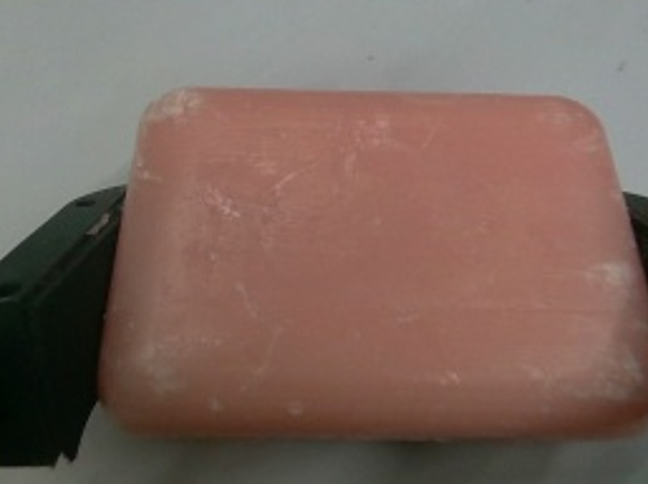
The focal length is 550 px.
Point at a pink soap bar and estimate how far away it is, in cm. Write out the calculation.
Location: (379, 278)
Edges: (118, 261), (642, 267)
Span in the image = √((642 - 118)² + (267 - 261)²) = 524 px
True span ≈ 7.1 cm
Distance = focal length · true span / span in the image = 550 · 7.1 / 524 = 7.5 cm
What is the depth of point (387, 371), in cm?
6.7
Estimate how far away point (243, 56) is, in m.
0.13
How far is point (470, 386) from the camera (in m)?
0.07
